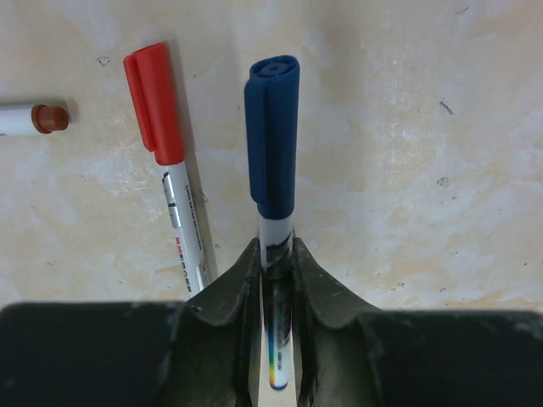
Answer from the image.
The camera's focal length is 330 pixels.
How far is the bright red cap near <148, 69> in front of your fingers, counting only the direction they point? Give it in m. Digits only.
0.02
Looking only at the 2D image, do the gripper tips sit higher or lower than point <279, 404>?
higher
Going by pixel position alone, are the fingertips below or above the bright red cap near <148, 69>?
below
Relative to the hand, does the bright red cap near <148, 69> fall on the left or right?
left
